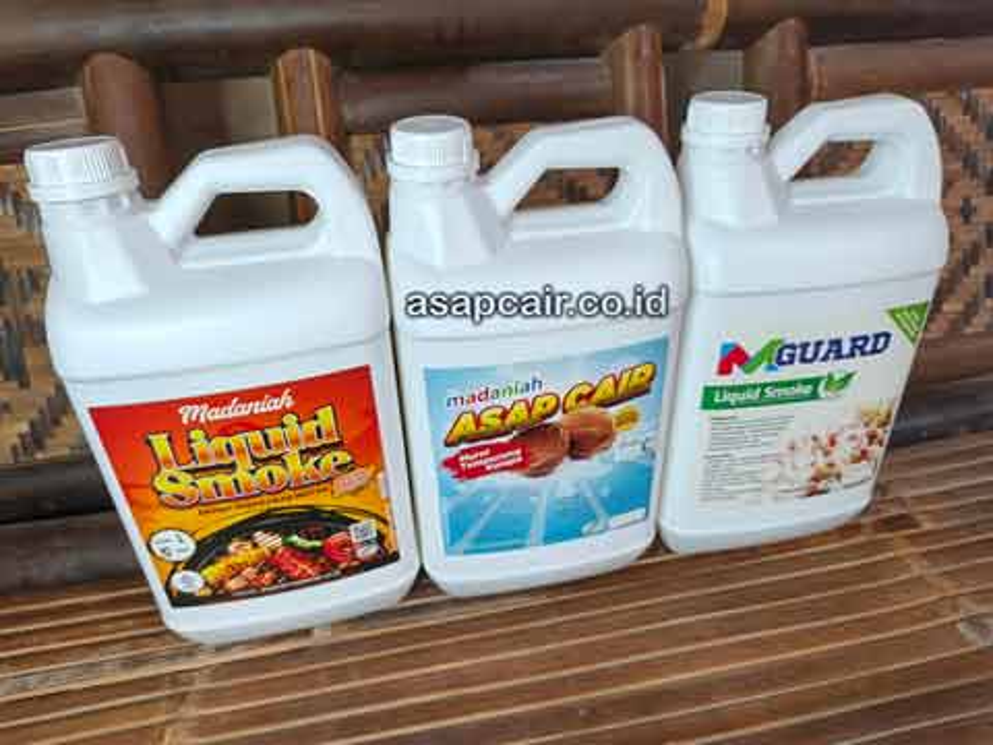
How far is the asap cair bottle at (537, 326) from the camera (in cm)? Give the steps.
Opposite edges: (537, 127), (537, 586)
Real size ≈ 31.1 cm
Size in pixels = 586 − 127 = 459 px
Focal length ≈ 660 px
Depth = focal length × real size / size in pixels = 660 × 31.1 / 459 = 44.7 cm
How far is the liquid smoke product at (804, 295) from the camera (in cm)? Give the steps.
Opposite edges: (816, 103), (792, 538)
Real size ≈ 31.7 cm
Size in pixels = √((816 − 792)² + (538 − 103)²) = 436 px
Depth = focal length × real size / size in pixels = 660 × 31.7 / 436 = 48.0 cm
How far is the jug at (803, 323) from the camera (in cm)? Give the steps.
Opposite edges: (817, 104), (794, 537)
Real size ≈ 31.6 cm
Size in pixels = √((817 − 794)² + (537 − 104)²) = 434 px
Depth = focal length × real size / size in pixels = 660 × 31.6 / 434 = 48.1 cm
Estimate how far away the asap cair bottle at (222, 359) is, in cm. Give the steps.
Opposite edges: (200, 152), (258, 637)
Real size ≈ 31.2 cm
Size in pixels = √((258 − 200)² + (637 − 152)²) = 488 px
Depth = focal length × real size / size in pixels = 660 × 31.2 / 488 = 42.2 cm
